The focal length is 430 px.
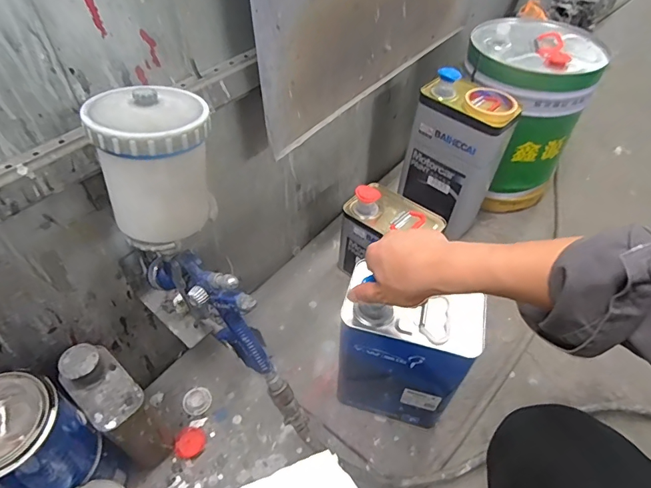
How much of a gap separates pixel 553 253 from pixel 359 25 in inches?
18.11

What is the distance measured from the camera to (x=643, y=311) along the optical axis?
290mm

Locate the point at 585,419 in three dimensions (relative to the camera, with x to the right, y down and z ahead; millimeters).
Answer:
(237, 160, 393)

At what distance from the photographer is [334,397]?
2.365ft

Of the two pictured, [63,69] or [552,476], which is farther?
[63,69]

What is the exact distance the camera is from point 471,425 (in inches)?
28.01

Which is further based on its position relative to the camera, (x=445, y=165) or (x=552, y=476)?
(x=445, y=165)

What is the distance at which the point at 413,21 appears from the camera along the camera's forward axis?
75.6 cm

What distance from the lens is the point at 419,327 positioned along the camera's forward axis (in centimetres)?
51.7

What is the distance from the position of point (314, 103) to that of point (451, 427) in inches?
22.12

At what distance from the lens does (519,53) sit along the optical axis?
86.1 centimetres

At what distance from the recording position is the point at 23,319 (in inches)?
18.82

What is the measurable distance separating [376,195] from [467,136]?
0.661 ft

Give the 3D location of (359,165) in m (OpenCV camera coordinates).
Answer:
(0.077, -0.181, 0.988)

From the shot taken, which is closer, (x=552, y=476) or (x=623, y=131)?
(x=552, y=476)

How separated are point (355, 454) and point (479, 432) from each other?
0.21 m

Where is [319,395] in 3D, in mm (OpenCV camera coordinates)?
(-11, 254, 722)

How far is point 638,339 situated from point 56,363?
598 millimetres

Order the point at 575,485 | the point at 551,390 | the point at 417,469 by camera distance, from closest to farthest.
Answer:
the point at 575,485 → the point at 417,469 → the point at 551,390

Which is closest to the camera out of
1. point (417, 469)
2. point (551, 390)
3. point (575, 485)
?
point (575, 485)

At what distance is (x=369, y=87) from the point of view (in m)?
0.74

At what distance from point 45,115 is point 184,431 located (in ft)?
1.59

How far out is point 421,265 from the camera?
15.70 inches
